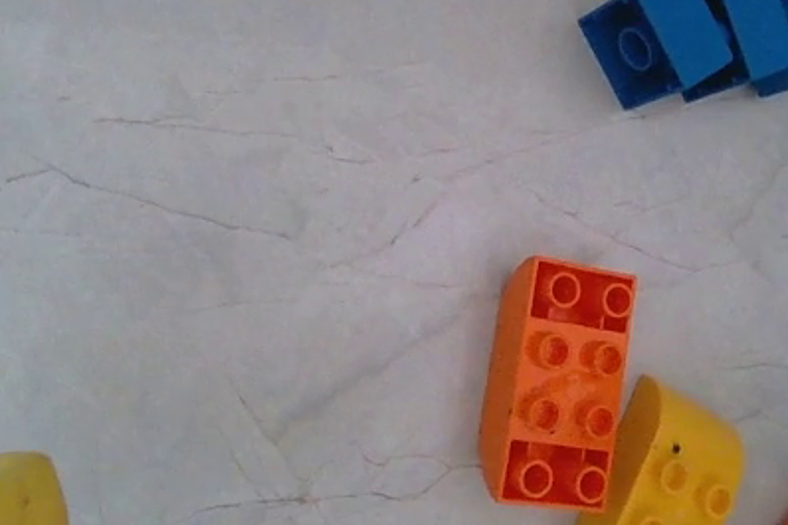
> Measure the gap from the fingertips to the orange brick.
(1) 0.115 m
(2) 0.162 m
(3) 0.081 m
1
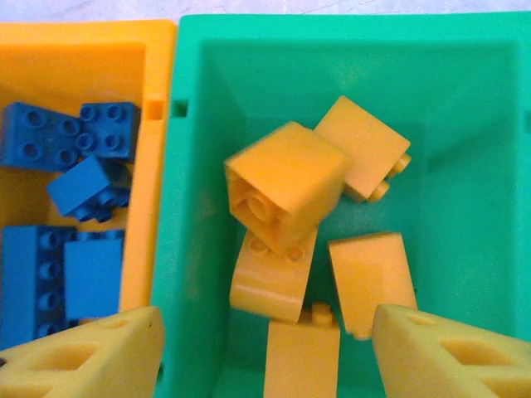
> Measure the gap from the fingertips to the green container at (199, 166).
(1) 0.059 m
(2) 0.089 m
1
